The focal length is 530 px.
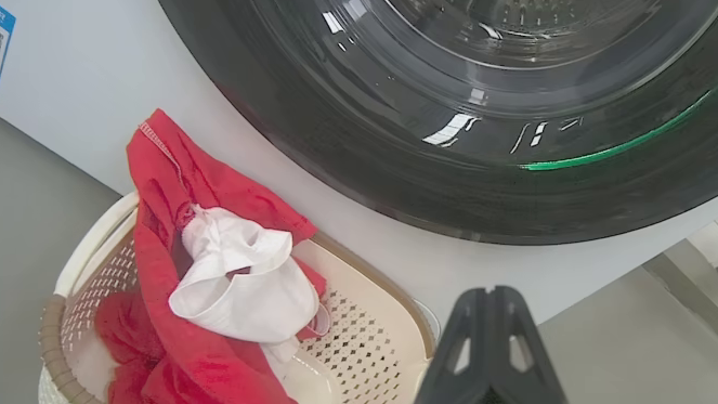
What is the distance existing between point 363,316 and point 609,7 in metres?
0.388

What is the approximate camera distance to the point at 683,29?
0.358 metres

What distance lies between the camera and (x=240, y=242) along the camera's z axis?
1.501ft

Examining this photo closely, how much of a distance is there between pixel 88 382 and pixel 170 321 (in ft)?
0.308

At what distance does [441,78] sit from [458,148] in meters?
0.062

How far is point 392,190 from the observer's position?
477mm

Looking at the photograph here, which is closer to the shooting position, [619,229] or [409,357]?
[619,229]

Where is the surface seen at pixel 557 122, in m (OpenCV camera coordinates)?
(0.166, -0.069, 0.424)

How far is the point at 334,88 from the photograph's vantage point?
1.545ft

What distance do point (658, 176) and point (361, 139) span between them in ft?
0.837

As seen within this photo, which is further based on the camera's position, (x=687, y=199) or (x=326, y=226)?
(x=326, y=226)

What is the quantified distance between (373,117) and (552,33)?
168 millimetres

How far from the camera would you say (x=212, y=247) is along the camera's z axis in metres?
0.450

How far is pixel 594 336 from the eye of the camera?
1.090 meters

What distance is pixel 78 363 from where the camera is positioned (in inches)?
18.03

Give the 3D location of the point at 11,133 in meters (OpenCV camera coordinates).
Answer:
(-0.317, -0.061, 0.568)

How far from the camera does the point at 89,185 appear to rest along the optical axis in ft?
1.927

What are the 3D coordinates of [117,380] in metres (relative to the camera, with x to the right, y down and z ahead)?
(-0.202, 0.153, 0.485)

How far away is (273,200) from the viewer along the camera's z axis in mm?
507

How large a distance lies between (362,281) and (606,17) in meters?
0.343
